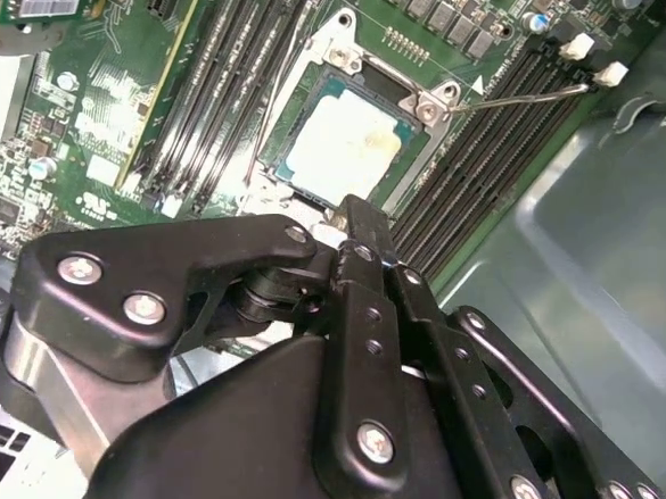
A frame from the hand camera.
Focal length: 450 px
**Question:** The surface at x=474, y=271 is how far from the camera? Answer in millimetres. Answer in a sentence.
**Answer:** It's roughly 242 millimetres from the lens.

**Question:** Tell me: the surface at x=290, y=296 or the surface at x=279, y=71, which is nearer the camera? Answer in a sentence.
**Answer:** The surface at x=290, y=296 is nearer the lens.

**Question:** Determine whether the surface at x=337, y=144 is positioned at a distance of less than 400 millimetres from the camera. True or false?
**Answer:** True.

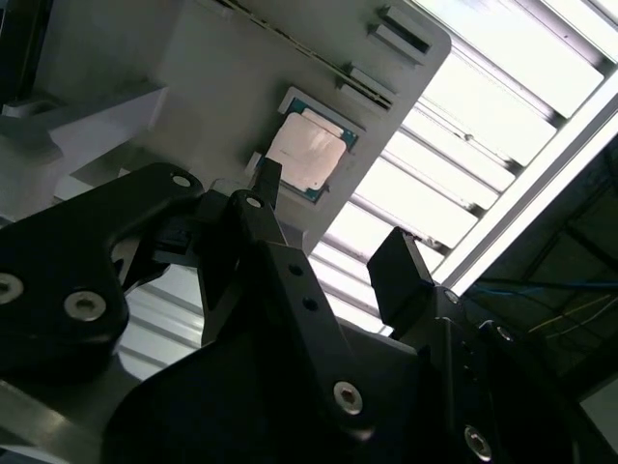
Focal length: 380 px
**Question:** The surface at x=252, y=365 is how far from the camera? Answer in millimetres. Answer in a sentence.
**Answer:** It's roughly 71 millimetres from the lens.

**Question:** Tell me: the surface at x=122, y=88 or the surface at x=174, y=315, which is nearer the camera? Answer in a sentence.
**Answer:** The surface at x=122, y=88 is nearer the lens.

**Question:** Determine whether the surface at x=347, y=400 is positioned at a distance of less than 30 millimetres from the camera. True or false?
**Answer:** False.

